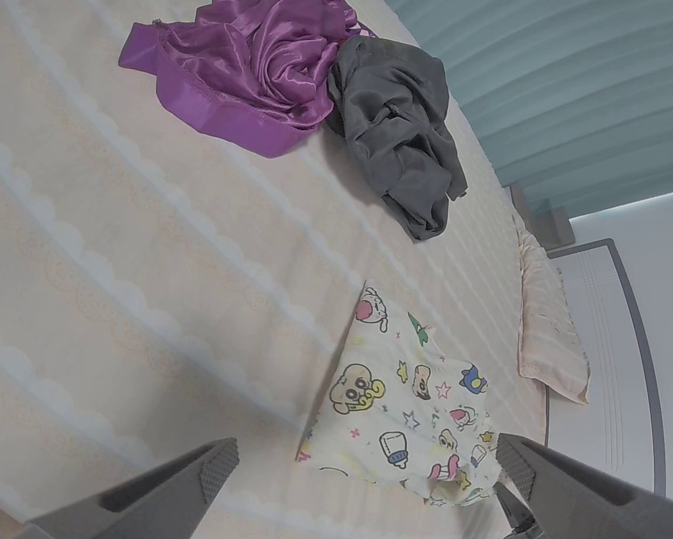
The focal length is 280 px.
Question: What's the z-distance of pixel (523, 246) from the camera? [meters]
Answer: About 0.964 meters

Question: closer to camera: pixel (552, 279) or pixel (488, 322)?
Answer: Pixel (488, 322)

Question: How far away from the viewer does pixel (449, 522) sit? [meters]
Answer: About 0.291 meters

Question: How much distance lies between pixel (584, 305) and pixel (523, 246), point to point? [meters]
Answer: About 0.450 meters

